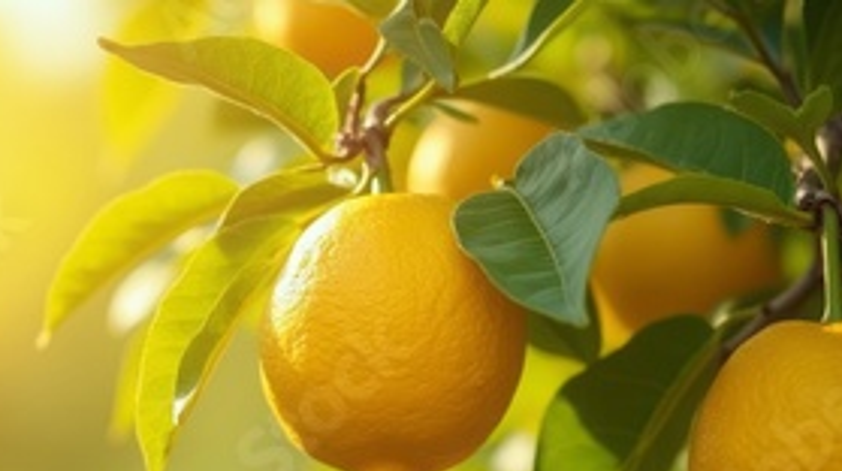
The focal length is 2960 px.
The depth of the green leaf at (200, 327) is 32.9 inches.
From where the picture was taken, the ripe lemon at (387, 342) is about 31.2 inches away.
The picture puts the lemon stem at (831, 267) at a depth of 32.2 inches.
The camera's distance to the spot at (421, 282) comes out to 31.3 inches.
